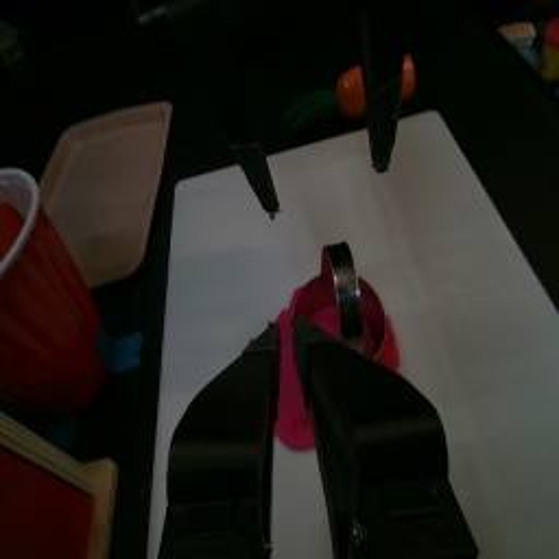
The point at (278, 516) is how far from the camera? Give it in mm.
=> 183mm
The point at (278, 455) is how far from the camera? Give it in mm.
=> 198mm
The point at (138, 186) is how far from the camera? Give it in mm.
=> 339mm
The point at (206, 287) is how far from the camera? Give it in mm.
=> 266mm
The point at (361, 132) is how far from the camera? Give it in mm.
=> 321mm
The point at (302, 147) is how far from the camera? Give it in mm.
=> 324mm
